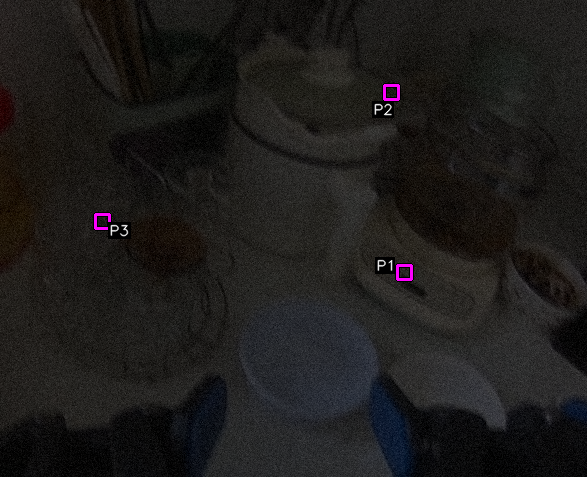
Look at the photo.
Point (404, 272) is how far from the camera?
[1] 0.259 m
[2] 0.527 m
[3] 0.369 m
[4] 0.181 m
2
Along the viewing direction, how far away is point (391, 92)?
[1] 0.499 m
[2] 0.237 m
1
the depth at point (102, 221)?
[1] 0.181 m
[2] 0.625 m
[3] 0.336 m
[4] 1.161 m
3
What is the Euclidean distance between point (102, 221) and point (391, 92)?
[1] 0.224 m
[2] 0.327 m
2
